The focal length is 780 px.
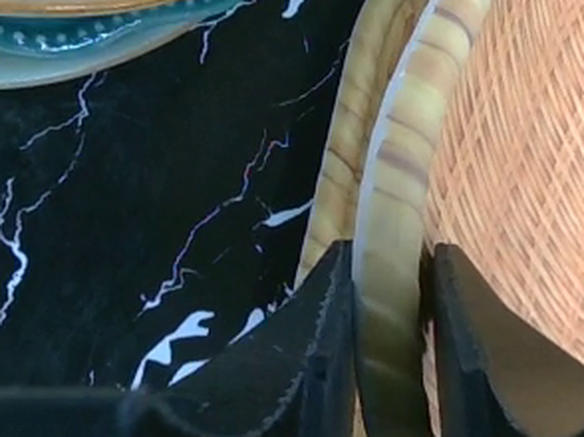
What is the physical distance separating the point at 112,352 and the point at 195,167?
6.0cm

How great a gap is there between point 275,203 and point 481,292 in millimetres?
148

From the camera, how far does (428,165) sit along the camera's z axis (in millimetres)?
134

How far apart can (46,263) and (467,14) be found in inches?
5.68

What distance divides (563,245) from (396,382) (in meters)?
0.139

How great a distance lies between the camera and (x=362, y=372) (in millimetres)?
122

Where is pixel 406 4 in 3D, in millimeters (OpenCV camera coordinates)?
(36, -68, 241)

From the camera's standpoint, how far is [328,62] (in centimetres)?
26.0

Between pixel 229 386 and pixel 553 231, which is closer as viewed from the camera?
pixel 229 386

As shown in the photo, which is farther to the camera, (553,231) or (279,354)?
(553,231)

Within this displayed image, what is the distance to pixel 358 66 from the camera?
237mm

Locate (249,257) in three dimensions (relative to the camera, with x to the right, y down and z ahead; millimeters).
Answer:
(-13, 12, 254)

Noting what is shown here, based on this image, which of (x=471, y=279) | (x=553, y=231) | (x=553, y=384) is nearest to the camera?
(x=553, y=384)

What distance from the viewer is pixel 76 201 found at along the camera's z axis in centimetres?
23.7

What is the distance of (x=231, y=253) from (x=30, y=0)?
0.104 meters

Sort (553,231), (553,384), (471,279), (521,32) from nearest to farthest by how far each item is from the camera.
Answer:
(553,384), (471,279), (521,32), (553,231)

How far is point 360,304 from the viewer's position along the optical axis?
12.4 centimetres

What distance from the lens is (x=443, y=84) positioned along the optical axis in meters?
0.141

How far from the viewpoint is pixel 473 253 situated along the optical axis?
0.214m

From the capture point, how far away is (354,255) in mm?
127

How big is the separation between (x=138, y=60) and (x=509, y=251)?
4.92 inches

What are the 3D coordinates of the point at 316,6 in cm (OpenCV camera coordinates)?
(0.8, -7.1, 25.8)

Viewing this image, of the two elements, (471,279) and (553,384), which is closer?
(553,384)
